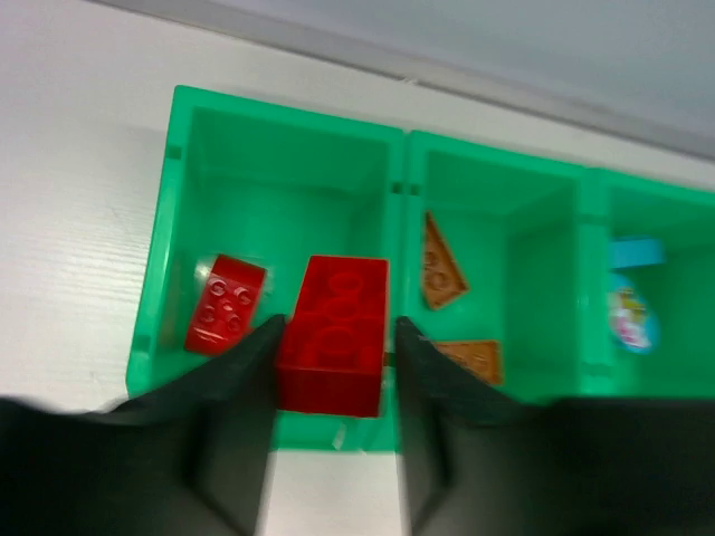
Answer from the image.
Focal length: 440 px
(1) camera to the spot at column 276, row 72 distance pls
Solution: 308 mm.
(2) Please tell me the depth of the spot at column 79, row 214 as seen from the camera.
Solution: 261 mm.
(3) Can you tell how far the spot at column 645, row 281 is from the camera?
Solution: 342 mm.
(4) Find the distance between the spot at column 518, row 511 and the camera.
Solution: 53 mm.
(5) Measure how far the spot at column 183, row 24 and the spot at column 645, row 281 are from each other.
Solution: 395 mm.
(6) Estimate the camera's range to the spot at column 129, row 245.
Solution: 265 mm.
